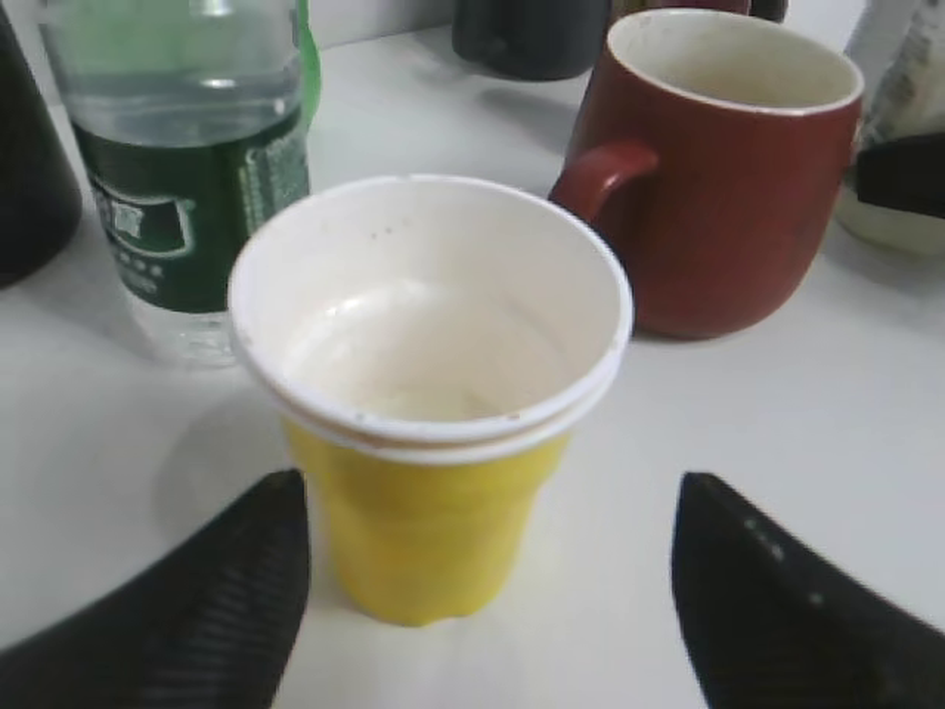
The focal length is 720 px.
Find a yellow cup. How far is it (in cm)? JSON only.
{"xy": [431, 325], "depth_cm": 16.4}
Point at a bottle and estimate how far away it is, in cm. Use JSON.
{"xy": [182, 89], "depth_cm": 16.6}
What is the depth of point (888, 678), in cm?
6.7
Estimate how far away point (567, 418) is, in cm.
11.8
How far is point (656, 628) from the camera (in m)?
0.170
